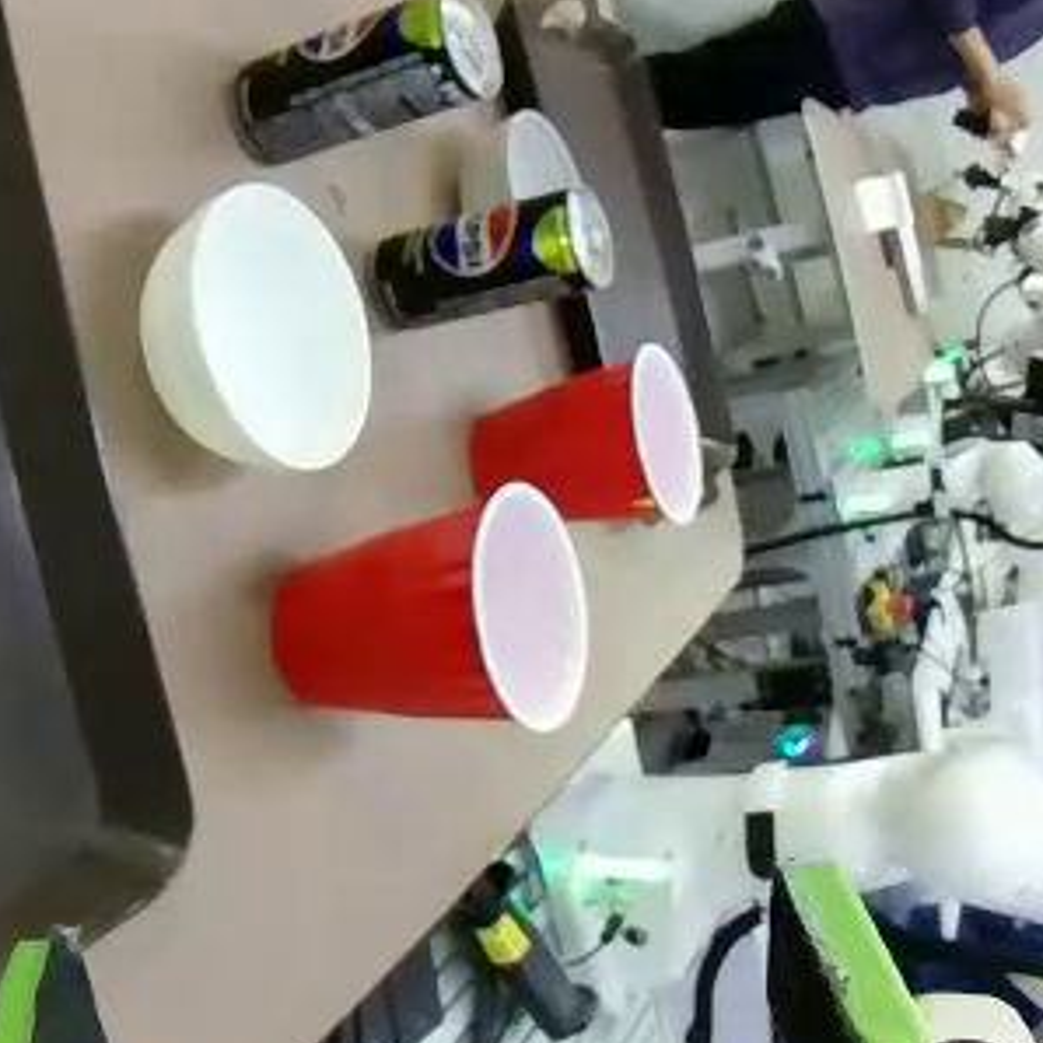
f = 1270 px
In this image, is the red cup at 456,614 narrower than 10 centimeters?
yes
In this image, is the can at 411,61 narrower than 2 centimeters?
no
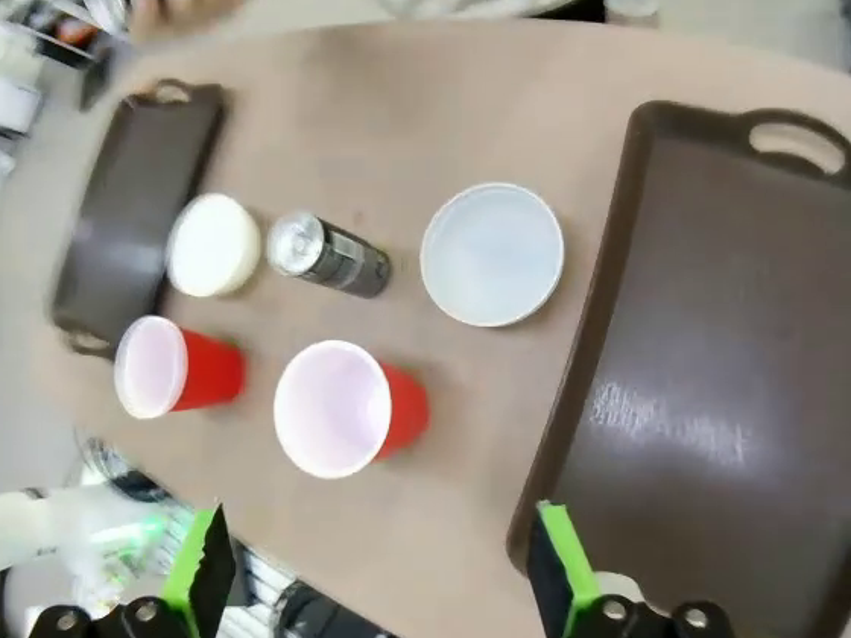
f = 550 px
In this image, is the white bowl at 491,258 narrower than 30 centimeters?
yes
